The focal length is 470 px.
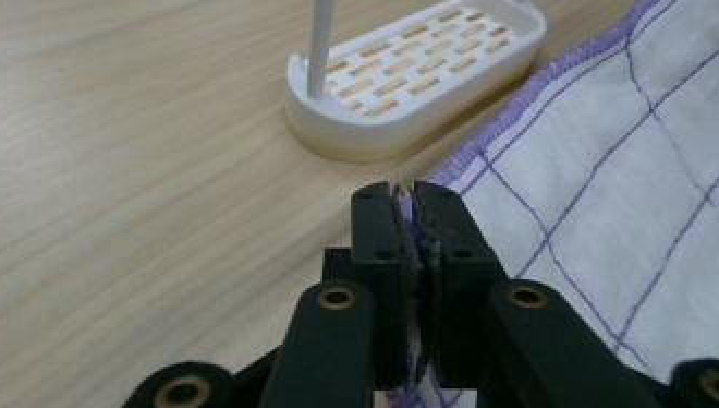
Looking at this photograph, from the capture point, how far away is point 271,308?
0.17 metres

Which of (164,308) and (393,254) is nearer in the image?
(393,254)

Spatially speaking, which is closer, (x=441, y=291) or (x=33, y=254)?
(x=441, y=291)

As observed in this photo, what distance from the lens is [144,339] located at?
0.515 feet

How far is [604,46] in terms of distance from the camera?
0.19m

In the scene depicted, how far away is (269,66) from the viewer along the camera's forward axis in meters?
0.25

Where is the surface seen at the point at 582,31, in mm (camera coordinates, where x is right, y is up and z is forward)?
(150, 116, 312)

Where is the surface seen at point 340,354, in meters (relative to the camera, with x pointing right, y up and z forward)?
(-0.002, -0.019, 0.060)

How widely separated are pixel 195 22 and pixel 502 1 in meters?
0.18

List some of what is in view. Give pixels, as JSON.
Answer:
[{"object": "cloth", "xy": [665, 197]}]

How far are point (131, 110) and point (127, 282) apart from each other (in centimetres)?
9.1

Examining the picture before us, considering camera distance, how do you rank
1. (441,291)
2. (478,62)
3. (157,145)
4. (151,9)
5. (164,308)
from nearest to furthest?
(441,291)
(164,308)
(157,145)
(478,62)
(151,9)

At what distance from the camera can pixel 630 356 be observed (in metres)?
0.17

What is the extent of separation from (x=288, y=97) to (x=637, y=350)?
0.17 meters

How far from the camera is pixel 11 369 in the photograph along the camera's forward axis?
14.6cm

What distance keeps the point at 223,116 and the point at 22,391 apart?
0.13m

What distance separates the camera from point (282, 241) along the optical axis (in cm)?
18.6

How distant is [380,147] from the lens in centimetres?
20.9
